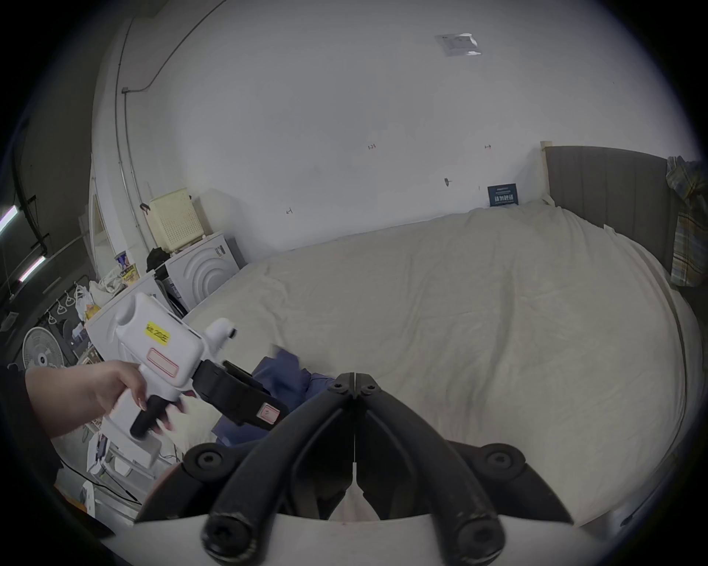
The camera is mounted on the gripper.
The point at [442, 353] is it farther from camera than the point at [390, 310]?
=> No
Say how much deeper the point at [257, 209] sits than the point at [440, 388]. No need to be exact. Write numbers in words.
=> Forty-three inches
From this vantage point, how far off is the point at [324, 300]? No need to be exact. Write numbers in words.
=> Twenty-three inches
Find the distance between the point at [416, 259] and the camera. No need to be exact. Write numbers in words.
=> Twenty-five inches
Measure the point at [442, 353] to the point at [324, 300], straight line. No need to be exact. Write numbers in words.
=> Fourteen inches
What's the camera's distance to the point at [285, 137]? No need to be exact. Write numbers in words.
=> Forty-one inches
